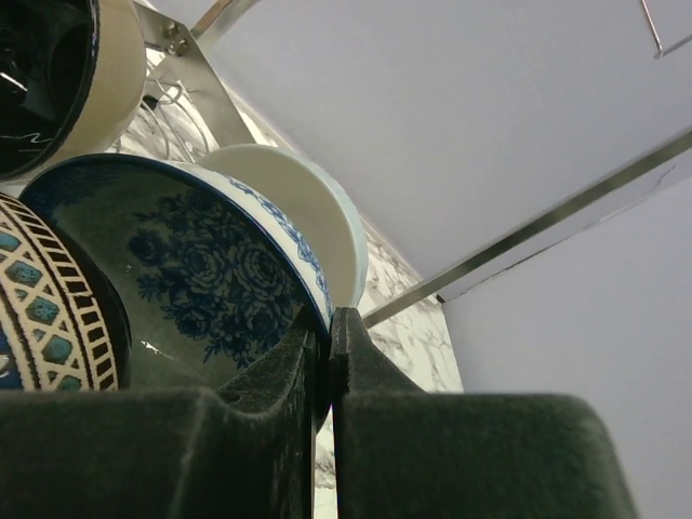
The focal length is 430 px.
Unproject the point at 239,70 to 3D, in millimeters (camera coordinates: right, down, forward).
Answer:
(-134, -236, 523)

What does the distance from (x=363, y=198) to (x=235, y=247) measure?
1.675 feet

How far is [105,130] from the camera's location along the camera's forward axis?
172 mm

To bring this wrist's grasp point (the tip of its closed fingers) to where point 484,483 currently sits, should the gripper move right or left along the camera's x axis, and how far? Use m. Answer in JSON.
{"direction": "right", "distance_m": 0.017}

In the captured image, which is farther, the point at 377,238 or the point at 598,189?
the point at 377,238

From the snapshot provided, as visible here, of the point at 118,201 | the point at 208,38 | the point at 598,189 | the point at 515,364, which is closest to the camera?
the point at 118,201

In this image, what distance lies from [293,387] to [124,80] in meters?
0.155

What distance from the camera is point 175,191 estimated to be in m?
0.146

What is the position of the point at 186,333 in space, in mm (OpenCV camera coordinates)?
(-69, 31, 181)

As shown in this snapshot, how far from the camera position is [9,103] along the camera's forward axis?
0.188 metres

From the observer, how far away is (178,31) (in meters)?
0.323

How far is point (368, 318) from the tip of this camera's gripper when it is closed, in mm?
171

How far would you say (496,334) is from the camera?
719 mm

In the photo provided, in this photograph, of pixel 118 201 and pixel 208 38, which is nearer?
pixel 118 201

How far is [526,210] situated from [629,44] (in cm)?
25.9

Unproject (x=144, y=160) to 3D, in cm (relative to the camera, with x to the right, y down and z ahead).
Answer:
(-5.7, -2.8, 11.8)

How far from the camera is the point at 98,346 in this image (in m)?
0.096

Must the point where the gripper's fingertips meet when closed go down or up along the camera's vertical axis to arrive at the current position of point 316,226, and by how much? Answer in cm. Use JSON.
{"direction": "up", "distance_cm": 3.5}

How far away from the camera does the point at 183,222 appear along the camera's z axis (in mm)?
159

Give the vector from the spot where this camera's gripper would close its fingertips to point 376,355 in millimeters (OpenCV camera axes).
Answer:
(13, 3, -51)

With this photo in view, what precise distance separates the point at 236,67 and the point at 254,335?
1.468 feet

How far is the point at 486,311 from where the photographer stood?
0.760 meters

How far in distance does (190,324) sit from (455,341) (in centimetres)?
65.0

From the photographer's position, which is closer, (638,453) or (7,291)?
(7,291)

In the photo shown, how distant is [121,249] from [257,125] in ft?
1.321

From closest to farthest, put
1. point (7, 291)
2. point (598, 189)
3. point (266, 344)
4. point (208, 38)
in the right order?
1. point (7, 291)
2. point (266, 344)
3. point (598, 189)
4. point (208, 38)

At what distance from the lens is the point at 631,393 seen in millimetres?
546
